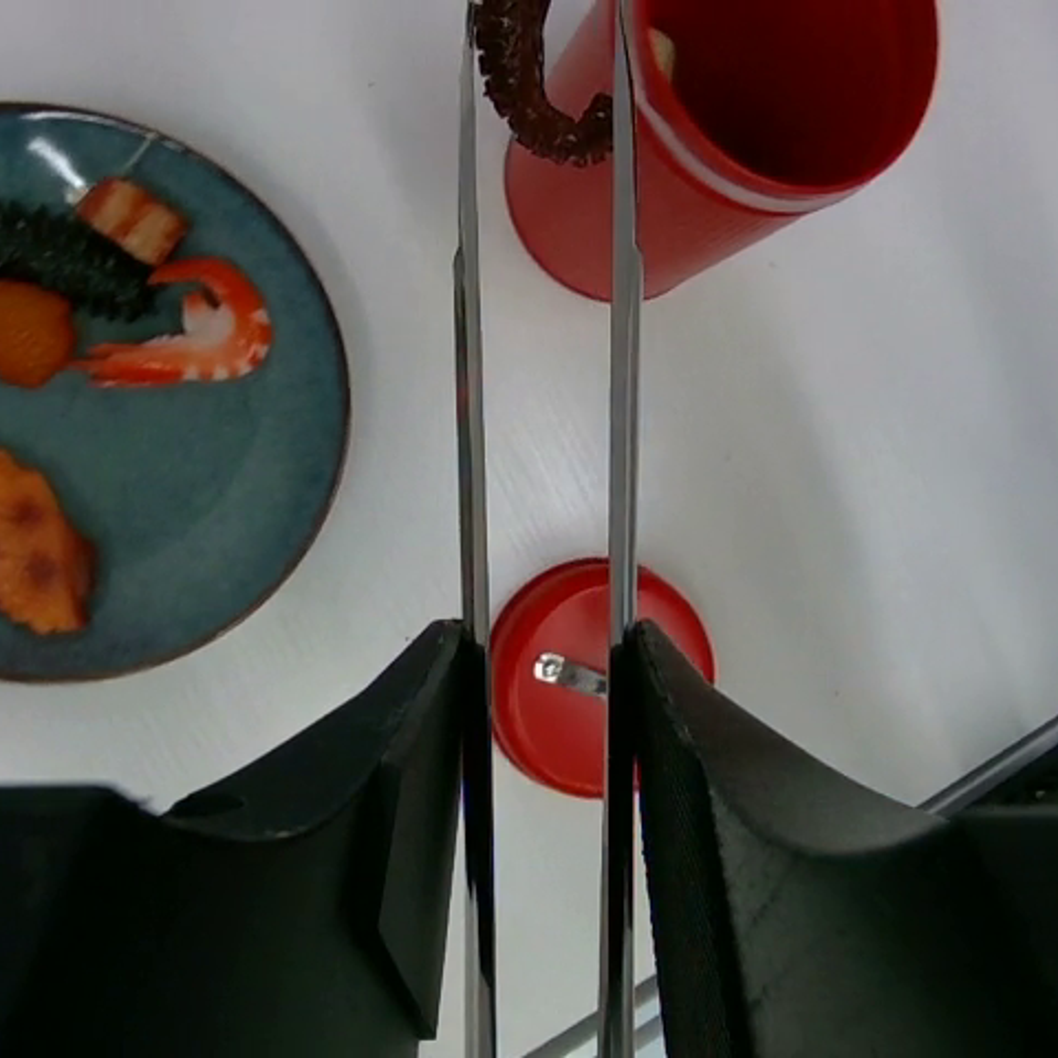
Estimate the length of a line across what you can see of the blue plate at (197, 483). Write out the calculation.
Physical span ~ 20.9 cm
Opposite edges: (85, 113), (85, 677)
Span in the image = 677 - 113 = 564 px
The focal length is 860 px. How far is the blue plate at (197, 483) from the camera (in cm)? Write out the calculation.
Distance = focal length * physical span / span in the image = 860 * 20.9 / 564 = 31.9 cm
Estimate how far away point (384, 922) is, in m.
0.082
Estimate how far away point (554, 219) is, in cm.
34.7
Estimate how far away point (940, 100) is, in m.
0.446
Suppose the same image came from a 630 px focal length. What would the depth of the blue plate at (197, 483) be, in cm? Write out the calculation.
Distance = focal length * physical span / span in the image = 630 * 20.9 / 564 = 23.3 cm
